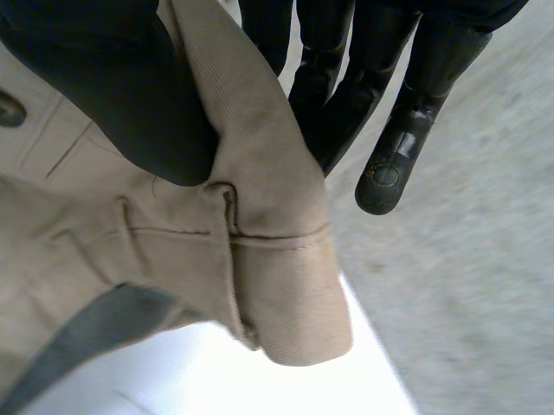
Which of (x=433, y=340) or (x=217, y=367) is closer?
(x=217, y=367)

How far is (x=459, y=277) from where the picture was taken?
598 millimetres

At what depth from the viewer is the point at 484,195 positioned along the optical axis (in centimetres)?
58.1

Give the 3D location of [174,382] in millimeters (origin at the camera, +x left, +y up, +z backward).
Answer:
(89, -160, -304)

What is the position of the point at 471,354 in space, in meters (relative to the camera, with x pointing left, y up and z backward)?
(-0.341, -0.260, -0.584)

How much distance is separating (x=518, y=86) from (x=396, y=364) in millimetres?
539

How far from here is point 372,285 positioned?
2.234 ft

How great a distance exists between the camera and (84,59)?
6.2 cm

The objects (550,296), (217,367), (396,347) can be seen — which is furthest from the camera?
(396,347)

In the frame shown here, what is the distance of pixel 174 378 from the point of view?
306 millimetres

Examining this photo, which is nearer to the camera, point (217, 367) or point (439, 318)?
point (217, 367)

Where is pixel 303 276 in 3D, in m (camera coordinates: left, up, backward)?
(-0.009, -0.021, -0.102)

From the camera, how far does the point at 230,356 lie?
366mm

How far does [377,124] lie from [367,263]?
0.282m

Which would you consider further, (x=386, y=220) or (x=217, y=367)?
(x=386, y=220)

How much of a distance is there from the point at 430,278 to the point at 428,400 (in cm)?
22.2

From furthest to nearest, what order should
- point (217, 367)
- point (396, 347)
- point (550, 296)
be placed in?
point (396, 347) → point (550, 296) → point (217, 367)

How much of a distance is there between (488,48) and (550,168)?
0.229m

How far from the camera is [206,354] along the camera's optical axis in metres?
0.345

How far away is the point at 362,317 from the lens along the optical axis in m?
0.670

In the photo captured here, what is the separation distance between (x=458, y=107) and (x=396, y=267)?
1.030ft

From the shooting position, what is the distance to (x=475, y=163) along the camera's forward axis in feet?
1.934

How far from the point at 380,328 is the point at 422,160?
33.6 centimetres
